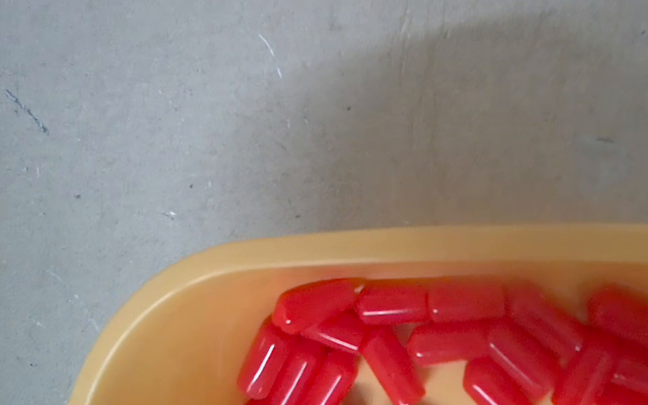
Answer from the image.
Of pixel (363, 303) and pixel (163, 351), the lower depth value goes to pixel (163, 351).
Of pixel (2, 267) and pixel (551, 24), the lower depth value goes to pixel (551, 24).
Of pixel (379, 153) and pixel (93, 111), the lower depth value goes to pixel (379, 153).
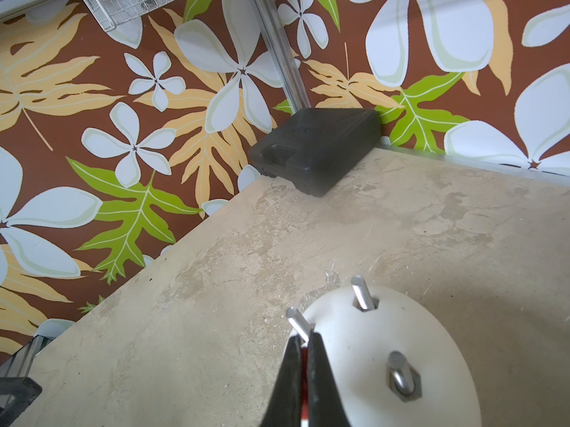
Of pixel (229, 83) and pixel (453, 65), the lower depth value goes to pixel (453, 65).
Of pixel (17, 341) and pixel (385, 69), the lower depth value goes to pixel (385, 69).
Of pixel (511, 47) and pixel (299, 202), the lower depth value goes to pixel (511, 47).
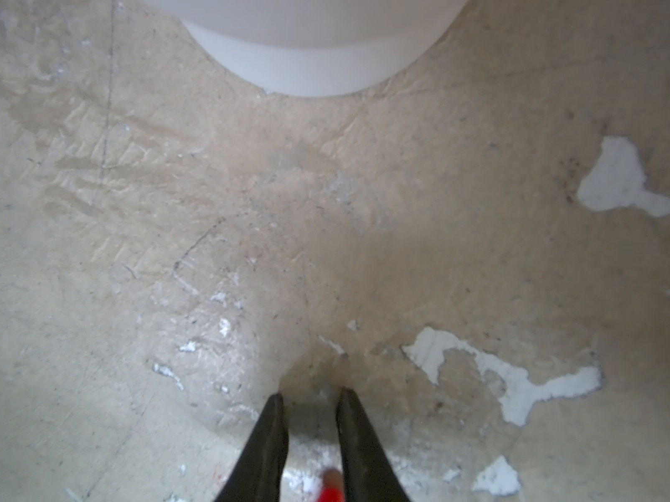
Of pixel (537, 482) and pixel (150, 38), the lower depth value goes to pixel (150, 38).
